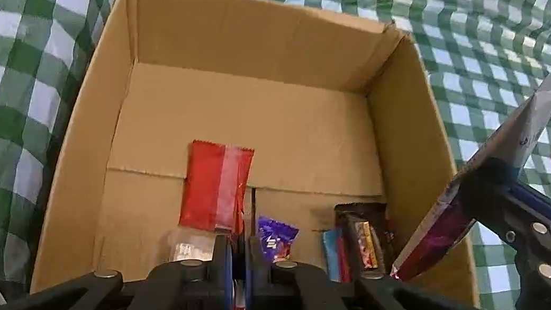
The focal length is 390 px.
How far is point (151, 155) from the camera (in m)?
0.35
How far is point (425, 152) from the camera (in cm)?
31.0
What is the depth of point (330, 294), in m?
0.08
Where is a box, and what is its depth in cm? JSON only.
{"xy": [330, 100], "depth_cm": 41.9}
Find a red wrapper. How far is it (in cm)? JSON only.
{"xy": [218, 169], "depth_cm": 33.9}
